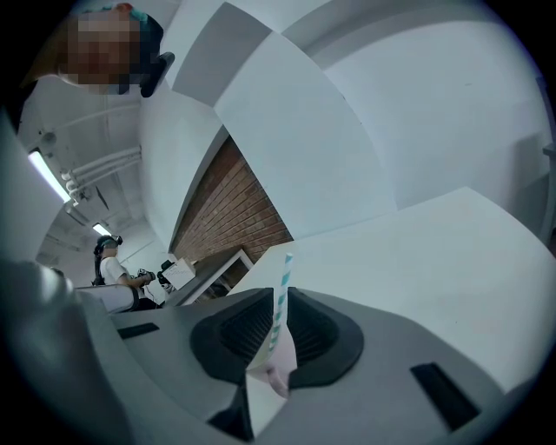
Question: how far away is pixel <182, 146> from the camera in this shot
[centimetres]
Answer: 74.3 cm, roughly.

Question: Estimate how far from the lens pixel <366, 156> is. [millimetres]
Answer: Estimated at 300 mm.

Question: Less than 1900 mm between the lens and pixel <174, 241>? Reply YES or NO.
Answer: NO

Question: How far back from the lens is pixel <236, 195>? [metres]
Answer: The camera is 0.902 m from pixel <236, 195>.

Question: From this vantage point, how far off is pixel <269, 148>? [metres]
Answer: Roughly 0.425 m.

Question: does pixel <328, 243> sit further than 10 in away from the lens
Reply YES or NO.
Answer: YES

